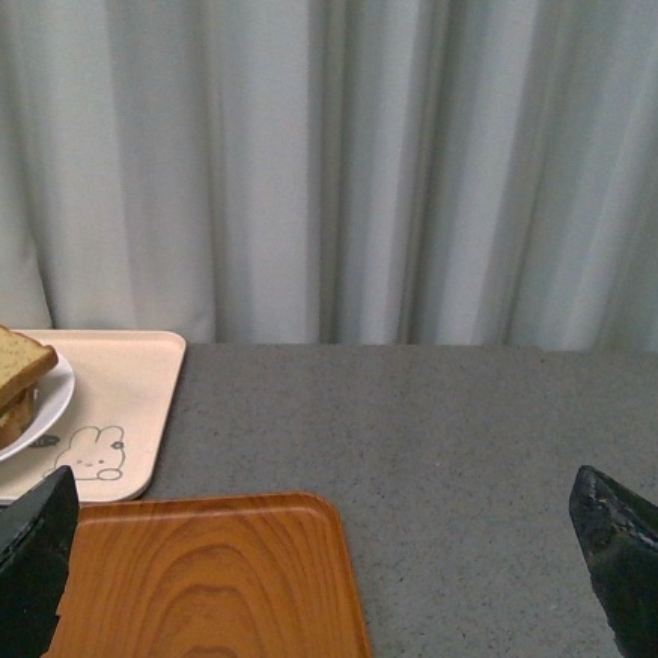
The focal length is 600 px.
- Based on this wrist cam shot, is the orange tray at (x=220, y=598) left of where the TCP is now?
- Yes.
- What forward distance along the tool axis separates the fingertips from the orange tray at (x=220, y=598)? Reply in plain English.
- The axial distance from the jaws to the orange tray at (x=220, y=598) is 0.188 meters.
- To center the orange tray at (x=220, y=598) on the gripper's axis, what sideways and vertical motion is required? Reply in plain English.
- In the gripper's own frame, pointing the fingers straight at the orange tray at (x=220, y=598) calls for a shift of 0.037 meters to the left and 0.280 meters down.
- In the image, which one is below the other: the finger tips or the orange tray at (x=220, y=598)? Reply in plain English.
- The orange tray at (x=220, y=598) appears below the finger tips in the image.
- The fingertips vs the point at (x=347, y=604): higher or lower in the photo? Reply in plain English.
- In the photo, the fingertips appear higher than the point at (x=347, y=604).
